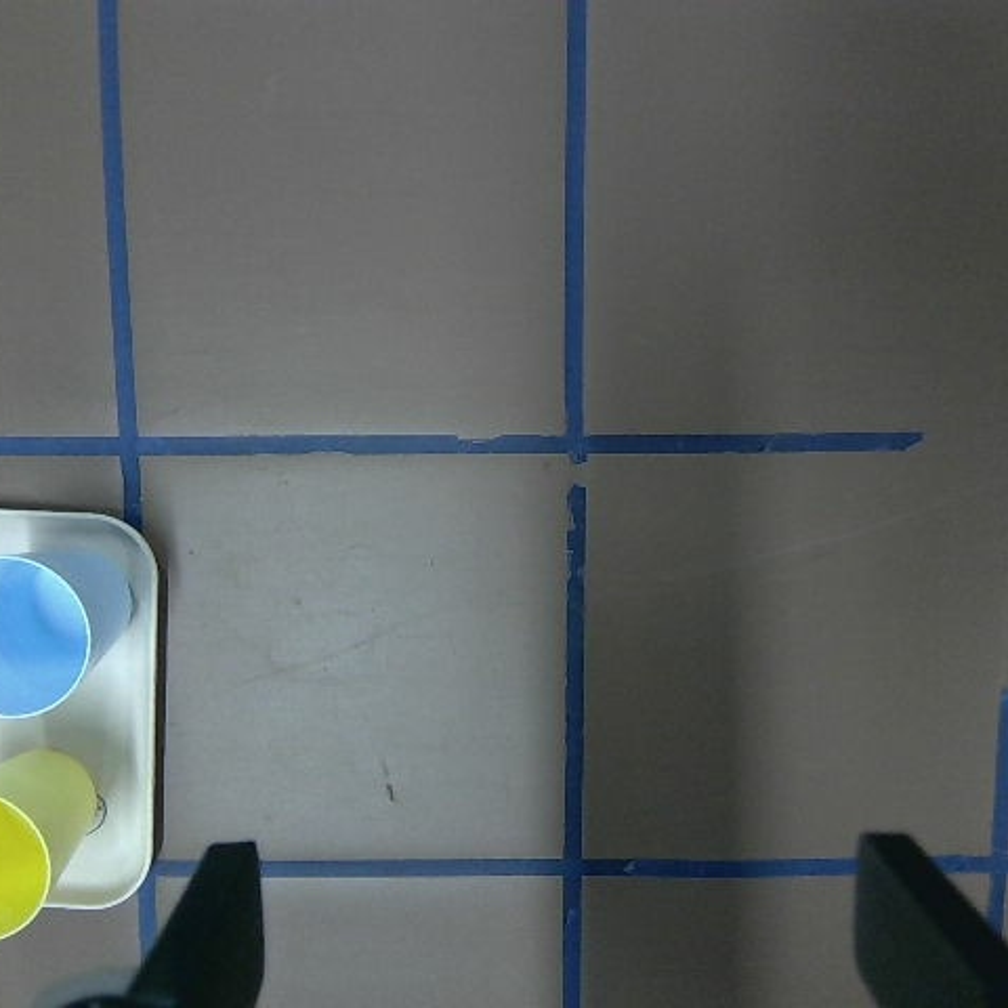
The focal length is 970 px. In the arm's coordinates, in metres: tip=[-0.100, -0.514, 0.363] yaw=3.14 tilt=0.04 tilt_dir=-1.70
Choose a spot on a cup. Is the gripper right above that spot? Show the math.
Cup: at (22, 624)
Going straight down, the gripper lands at: (504, 563)
Offset right in the picture ≈ -0.250 m
Offset up in the picture ≈ -0.022 m
Picture right, in the arm's axes = (cos(yaw), sin(yaw)) = (cos(3.14), sin(3.14)) = (-1.000, 0.002)
Picture up, in the arm's axes = (-sin(yaw), cos(yaw)) = (-0.002, -1.000)
Move = offset right · picture right + offset up · picture up = -0.250 · (-1.000, 0.002) + (-0.022) · (-0.002, -1.000) = (0.250, 0.021) m
Goal = tip + move = (-0.100, -0.514) + (0.250, 0.021) = (0.150, -0.493) m
Distance to move = √(0.250² + 0.021²) = 0.251 m
Lined up (within 0.02 m)? 0.251 ≥ 0.02, so no
